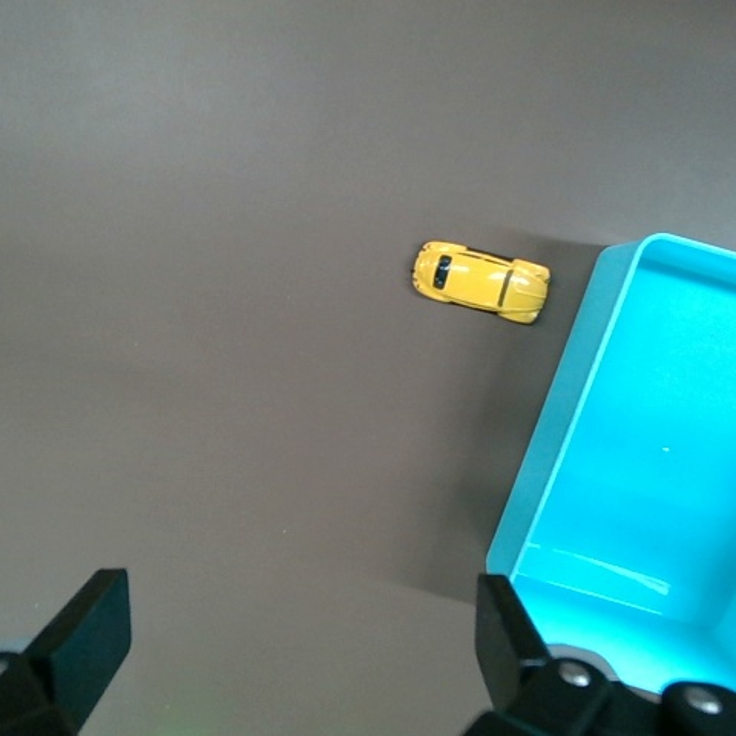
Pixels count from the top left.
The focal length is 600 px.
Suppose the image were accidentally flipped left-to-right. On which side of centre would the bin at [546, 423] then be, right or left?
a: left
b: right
a
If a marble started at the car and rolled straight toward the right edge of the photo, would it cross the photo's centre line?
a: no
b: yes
a
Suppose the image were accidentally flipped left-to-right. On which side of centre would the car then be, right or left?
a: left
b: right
a
